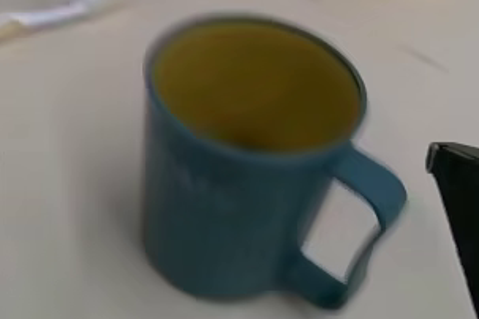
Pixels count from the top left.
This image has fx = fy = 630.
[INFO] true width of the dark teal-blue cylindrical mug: 8 centimetres.
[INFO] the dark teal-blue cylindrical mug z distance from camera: 20 centimetres.
